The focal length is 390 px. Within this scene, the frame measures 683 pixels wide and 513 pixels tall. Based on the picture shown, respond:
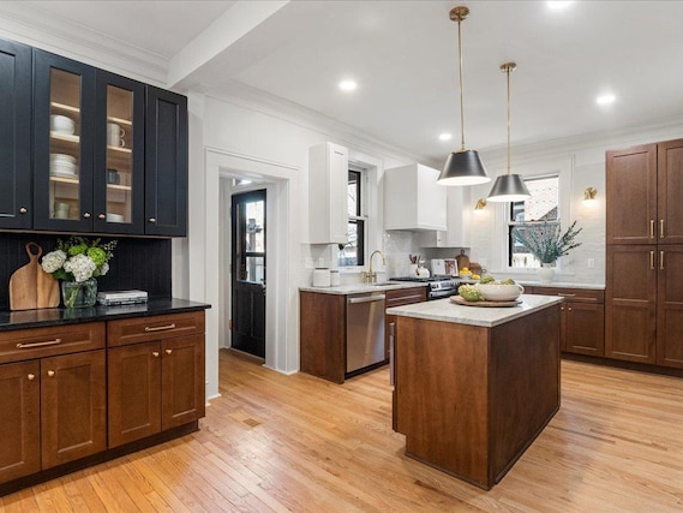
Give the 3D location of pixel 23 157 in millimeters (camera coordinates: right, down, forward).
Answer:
(-1892, -586, 2395)

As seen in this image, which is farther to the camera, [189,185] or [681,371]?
[681,371]

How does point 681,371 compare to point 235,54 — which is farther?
point 681,371

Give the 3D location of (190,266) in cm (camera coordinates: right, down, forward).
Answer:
(-129, 8, 338)

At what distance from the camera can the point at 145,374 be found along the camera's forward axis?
256cm

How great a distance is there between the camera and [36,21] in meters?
2.66

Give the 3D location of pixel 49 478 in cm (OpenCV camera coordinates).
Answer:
(-165, 126, 227)

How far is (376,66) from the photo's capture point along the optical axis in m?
3.31

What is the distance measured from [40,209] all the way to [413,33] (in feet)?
8.92

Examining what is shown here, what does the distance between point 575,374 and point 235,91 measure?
4591 millimetres

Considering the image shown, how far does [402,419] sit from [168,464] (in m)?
1.48

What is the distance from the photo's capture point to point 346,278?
16.1 ft

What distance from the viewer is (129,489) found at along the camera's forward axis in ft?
7.18

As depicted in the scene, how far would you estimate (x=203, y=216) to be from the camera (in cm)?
346

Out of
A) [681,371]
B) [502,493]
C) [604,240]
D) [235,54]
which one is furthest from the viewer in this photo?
[604,240]

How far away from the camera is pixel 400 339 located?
2535 millimetres

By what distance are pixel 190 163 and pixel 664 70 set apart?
4167 millimetres

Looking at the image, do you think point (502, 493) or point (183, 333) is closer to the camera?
point (502, 493)

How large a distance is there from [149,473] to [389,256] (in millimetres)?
3937

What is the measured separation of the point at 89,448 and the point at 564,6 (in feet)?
13.1

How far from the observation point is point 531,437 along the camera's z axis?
2683mm

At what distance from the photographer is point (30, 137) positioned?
2.42 m

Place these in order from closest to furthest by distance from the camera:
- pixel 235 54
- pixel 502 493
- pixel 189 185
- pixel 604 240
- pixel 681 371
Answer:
pixel 502 493, pixel 235 54, pixel 189 185, pixel 681 371, pixel 604 240
